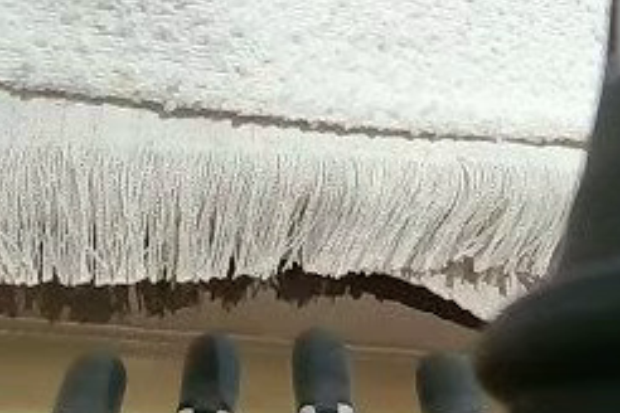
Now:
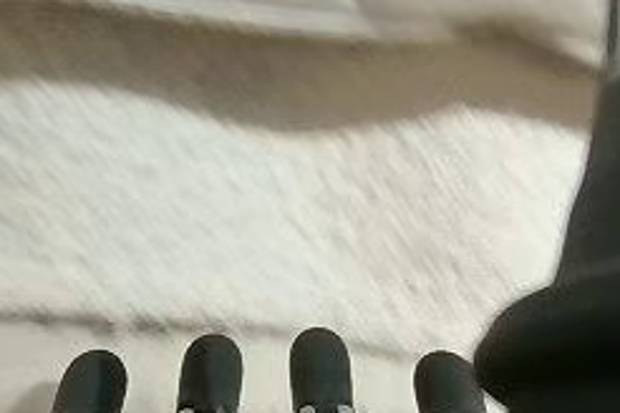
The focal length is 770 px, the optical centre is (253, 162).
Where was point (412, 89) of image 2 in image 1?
out of view
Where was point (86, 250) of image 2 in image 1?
out of view
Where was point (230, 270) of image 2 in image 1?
out of view
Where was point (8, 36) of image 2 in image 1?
out of view
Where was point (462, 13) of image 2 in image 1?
out of view
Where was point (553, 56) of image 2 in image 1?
out of view
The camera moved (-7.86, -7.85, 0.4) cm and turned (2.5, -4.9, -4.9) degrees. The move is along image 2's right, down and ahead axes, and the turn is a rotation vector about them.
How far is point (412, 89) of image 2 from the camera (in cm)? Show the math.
In image 1: out of view, so can't triangulate
Depth by eye ~ 24.8 cm
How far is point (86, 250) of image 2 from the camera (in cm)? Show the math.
In image 1: out of view, so can't triangulate
Depth by eye ~ 22.0 cm
